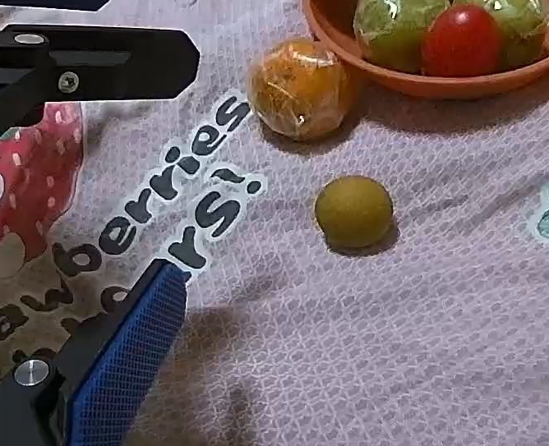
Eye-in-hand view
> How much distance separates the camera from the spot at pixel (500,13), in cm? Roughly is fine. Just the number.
17
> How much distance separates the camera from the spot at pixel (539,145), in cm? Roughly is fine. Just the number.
16
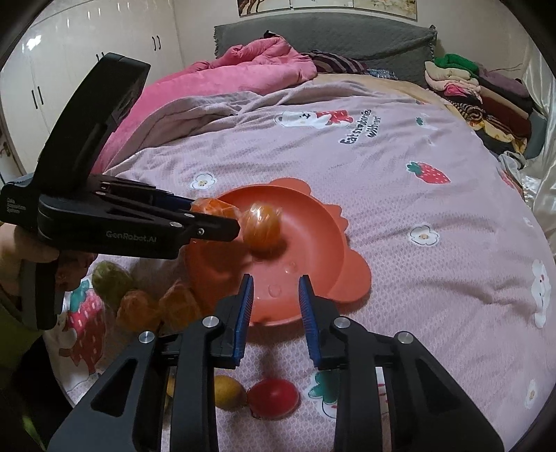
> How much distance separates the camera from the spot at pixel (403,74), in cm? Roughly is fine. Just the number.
116
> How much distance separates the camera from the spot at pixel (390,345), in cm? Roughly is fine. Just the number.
6
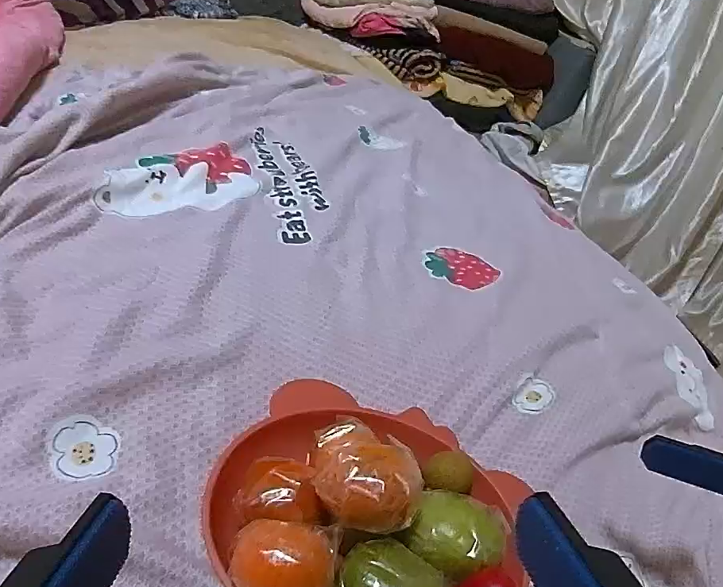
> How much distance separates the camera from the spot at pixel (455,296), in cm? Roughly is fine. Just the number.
38
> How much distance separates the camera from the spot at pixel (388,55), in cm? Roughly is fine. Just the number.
146
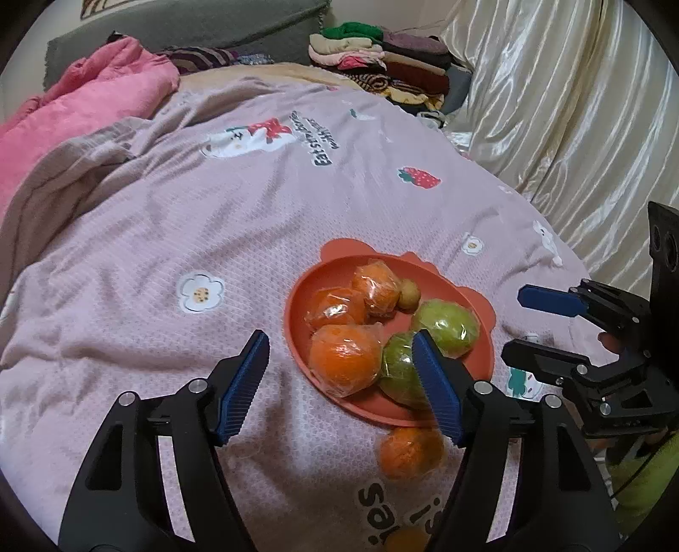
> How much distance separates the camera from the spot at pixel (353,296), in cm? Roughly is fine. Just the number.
17
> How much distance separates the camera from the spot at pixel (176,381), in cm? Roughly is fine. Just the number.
13
